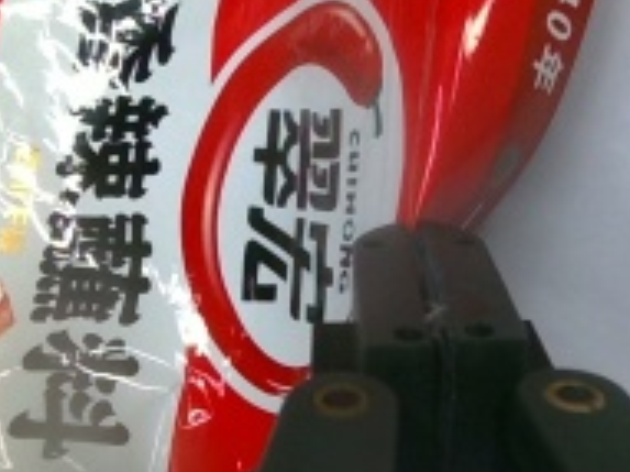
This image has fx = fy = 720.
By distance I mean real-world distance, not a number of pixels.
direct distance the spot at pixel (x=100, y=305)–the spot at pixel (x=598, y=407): 11.7 cm
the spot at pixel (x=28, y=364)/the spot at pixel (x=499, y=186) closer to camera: the spot at pixel (x=499, y=186)
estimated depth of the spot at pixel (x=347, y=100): 13.5 cm
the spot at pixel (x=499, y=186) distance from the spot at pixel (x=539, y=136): 1.2 cm
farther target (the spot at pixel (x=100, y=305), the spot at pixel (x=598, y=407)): the spot at pixel (x=100, y=305)
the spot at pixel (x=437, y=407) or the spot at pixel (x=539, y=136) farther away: the spot at pixel (x=539, y=136)
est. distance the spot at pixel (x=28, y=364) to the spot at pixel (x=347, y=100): 9.2 cm
